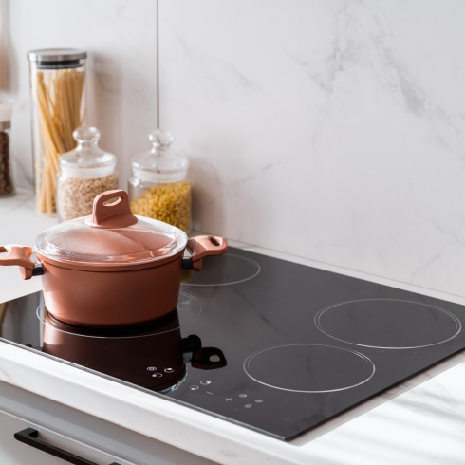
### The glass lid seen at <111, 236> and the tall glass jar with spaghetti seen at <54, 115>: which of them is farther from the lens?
the tall glass jar with spaghetti

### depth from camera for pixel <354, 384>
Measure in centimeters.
approx. 138 cm

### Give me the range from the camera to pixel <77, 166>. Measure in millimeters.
approx. 1891 mm

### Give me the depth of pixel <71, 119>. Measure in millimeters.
approx. 2032 mm

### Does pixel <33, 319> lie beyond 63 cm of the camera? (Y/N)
Y

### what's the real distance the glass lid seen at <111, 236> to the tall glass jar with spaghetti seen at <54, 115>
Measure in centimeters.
approx. 55 cm

